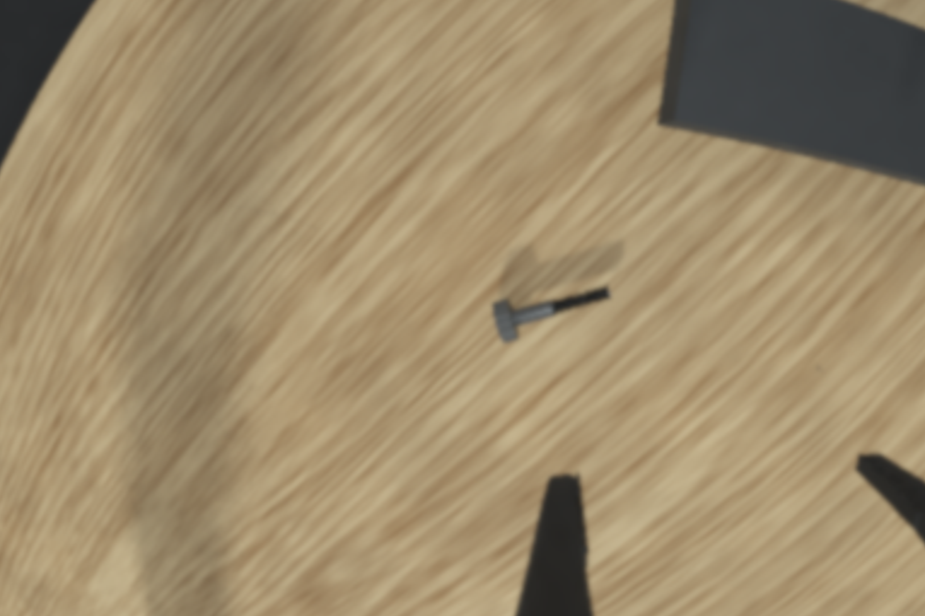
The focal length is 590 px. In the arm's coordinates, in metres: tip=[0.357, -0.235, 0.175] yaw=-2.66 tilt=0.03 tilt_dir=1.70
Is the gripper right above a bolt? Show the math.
Bolt: at (539, 310)
Going straight down, the gripper lands at: (661, 355)
Gap right in the picture ≈ -0.043 m
Gap up in the picture ≈ 0.019 m
Picture right, in the arm's axes = (cos(yaw), sin(yaw)) = (cos(-2.66), sin(-2.66)) = (-0.886, -0.463)
Picture up, in the arm's axes = (-sin(yaw), cos(yaw)) = (0.463, -0.886)
Move = gap right × picture right + gap up × picture up = -0.043 × (-0.886, -0.463) + 0.019 × (0.463, -0.886) = (0.047, 0.003) m
Goal = tip + move = (0.357, -0.235) + (0.047, 0.003) = (0.404, -0.232) m
Length of the move = √(0.047² + 0.003²) = 0.047 m
Lined up (within 0.02 m)? 0.047 ≥ 0.02, so no
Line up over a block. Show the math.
Block: at (824, 80)
Going straight down, the gripper lands at: (661, 355)
Gap right in the picture ≈ 0.044 m
Gap up in the picture ≈ 0.094 m
Picture right, in the arm's axes = (cos(yaw), sin(yaw)) = (cos(-2.66), sin(-2.66)) = (-0.886, -0.463)
Picture up, in the arm's axes = (-sin(yaw), cos(yaw)) = (0.463, -0.886)
Move = gap right × picture right + gap up × picture up = 0.044 × (-0.886, -0.463) + 0.094 × (0.463, -0.886) = (0.005, -0.104) m
Goal = tip + move = (0.357, -0.235) + (0.005, -0.104) = (0.362, -0.339) m
Length of the move = √(0.005² + (-0.104)²) = 0.104 m
Lined up to begin with (within 0.02 m)? 0.104 ≥ 0.02, so no
